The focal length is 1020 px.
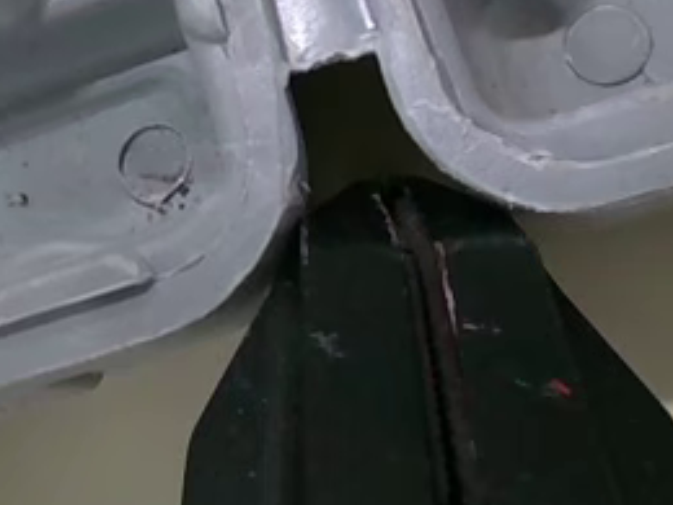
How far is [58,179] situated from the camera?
0.103 metres

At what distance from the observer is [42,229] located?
0.337ft

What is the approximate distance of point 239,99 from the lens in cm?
8.5

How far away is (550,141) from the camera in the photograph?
84 mm

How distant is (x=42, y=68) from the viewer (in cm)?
10.3

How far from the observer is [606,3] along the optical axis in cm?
9.2

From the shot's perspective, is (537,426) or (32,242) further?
(32,242)

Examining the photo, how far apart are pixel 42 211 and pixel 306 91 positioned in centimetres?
3.2

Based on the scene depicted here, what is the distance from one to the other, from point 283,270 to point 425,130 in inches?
0.65

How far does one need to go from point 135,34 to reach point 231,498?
55mm

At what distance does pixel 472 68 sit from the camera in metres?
0.089

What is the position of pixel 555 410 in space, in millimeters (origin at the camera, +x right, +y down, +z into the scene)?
(14, 10, 67)

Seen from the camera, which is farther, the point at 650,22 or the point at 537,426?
the point at 650,22

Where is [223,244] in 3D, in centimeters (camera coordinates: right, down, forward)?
(-0.9, -0.1, 8.2)

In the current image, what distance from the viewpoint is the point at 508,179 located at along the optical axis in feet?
0.269

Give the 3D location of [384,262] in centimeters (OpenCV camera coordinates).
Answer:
(0.4, 0.1, 8.0)

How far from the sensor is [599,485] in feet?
0.206

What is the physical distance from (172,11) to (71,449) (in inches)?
1.77
